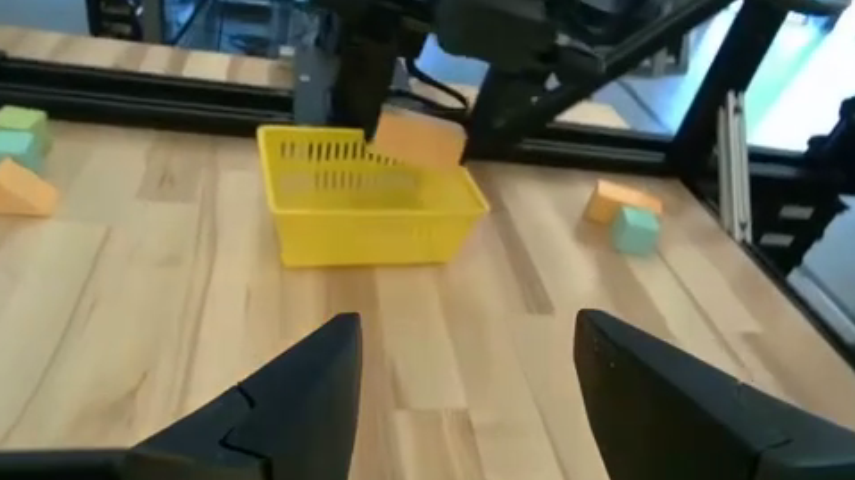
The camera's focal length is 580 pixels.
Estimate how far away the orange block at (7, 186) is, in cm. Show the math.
Real size ≈ 3.7 cm
Edges: (7, 159), (7, 215)
Apparent size = 215 − 159 = 56 px
Depth = focal length × real size ÷ apparent size = 580 × 3.7 ÷ 56 = 38.3 cm
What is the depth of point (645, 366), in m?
0.080
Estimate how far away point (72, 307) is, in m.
0.337
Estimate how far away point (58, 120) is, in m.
0.487
